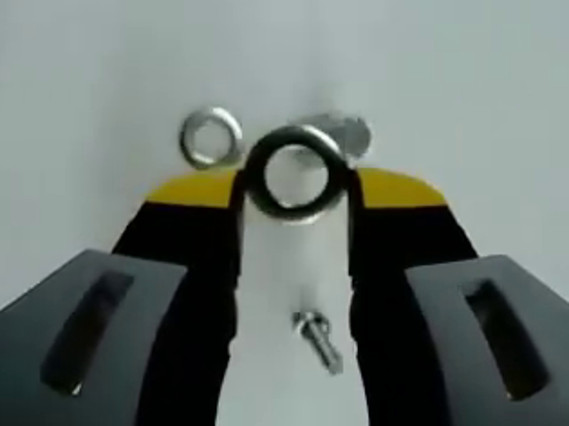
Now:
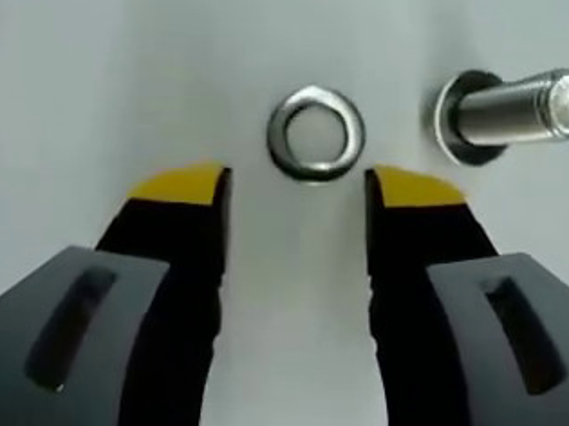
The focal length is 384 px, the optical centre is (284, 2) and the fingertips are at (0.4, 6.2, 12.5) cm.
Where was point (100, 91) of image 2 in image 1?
[84, 107]
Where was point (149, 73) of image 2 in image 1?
[122, 95]
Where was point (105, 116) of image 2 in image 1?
[89, 129]
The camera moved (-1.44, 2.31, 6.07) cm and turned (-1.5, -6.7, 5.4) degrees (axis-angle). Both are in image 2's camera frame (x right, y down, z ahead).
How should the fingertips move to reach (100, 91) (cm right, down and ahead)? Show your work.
Same point in image 1: (84, 107)
Lens distortion: too large to triangulate
Depth by eye: about 13.7 cm
Right of the camera: about -7.3 cm
Down from the camera: about 3.5 cm
Offset = (right, down, depth) - fingertips = (-7.3, 3.5, 13.7) - (0.4, 6.2, 12.5) = (-7.7, -2.7, 1.2) cm
Is that point where the fingertips would close? no
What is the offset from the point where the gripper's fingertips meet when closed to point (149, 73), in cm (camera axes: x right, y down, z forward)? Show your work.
Same point in image 1: (122, 95)
Lens distortion: too large to triangulate
Depth by eye: about 14.0 cm
Right of the camera: about -5.2 cm
Down from the camera: about 2.7 cm
Offset = (right, down, depth) - fingertips = (-5.2, 2.7, 14.0) - (0.4, 6.2, 12.5) = (-5.6, -3.5, 1.5) cm
Is that point where the fingertips would close? no
